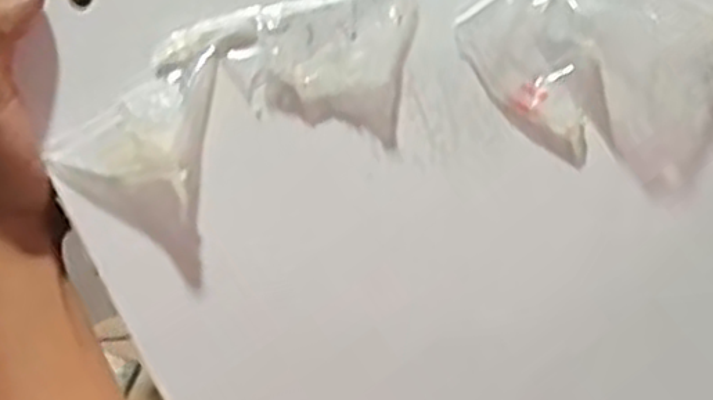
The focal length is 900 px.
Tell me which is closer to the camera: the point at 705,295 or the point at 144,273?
the point at 144,273

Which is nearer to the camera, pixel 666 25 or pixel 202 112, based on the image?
pixel 202 112

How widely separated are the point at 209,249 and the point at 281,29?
10.3 cm

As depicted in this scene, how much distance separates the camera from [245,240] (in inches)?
15.82

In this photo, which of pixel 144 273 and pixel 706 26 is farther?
pixel 706 26

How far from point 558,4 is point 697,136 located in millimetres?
98

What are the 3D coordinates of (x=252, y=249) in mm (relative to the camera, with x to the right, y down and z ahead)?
(-46, 22, 403)

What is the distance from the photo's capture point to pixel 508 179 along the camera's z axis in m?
0.428

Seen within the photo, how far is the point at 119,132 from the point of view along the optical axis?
38.6cm

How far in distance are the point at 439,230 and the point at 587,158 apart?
0.083 metres

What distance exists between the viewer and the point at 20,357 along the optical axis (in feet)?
1.171

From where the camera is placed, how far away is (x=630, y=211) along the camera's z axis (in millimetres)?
439

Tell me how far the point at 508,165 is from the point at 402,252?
2.62 inches

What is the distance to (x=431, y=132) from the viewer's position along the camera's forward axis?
0.421m

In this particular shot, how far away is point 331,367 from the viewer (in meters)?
0.413

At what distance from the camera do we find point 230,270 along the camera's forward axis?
0.399 meters

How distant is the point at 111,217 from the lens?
0.388 metres

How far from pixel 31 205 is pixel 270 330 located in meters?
0.115

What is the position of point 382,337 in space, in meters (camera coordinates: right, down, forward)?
(0.012, 0.063, 0.416)

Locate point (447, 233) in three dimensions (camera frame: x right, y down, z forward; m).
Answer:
(0.043, 0.016, 0.420)

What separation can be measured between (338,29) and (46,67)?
5.01 inches
